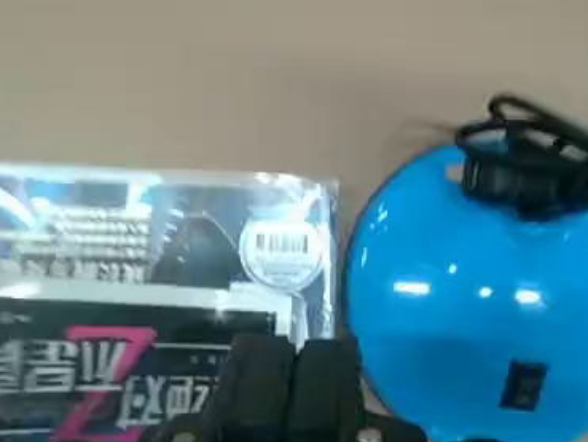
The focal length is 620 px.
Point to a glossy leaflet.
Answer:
(61,315)

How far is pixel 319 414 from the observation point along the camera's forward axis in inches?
4.56

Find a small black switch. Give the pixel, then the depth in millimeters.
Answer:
[521,388], 237 millimeters

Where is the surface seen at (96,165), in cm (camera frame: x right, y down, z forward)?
(-8.2, -2.4, 26.2)

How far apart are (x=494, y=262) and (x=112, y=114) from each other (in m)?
0.177

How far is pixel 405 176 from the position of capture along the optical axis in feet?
0.875

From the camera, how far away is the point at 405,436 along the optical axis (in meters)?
0.108

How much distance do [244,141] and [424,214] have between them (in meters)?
0.084

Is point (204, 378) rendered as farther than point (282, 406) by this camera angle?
Yes

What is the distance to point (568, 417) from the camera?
26.2 cm

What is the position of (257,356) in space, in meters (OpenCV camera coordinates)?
(-0.008, 0.029, 0.136)

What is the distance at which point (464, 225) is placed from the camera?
26.4 cm

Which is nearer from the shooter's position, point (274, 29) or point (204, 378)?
point (204, 378)

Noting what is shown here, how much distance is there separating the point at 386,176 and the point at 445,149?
0.029 metres

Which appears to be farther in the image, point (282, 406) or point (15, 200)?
point (15, 200)

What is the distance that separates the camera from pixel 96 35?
0.269m

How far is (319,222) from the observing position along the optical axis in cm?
26.1

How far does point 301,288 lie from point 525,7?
0.582 feet

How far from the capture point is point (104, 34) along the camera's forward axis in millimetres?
270
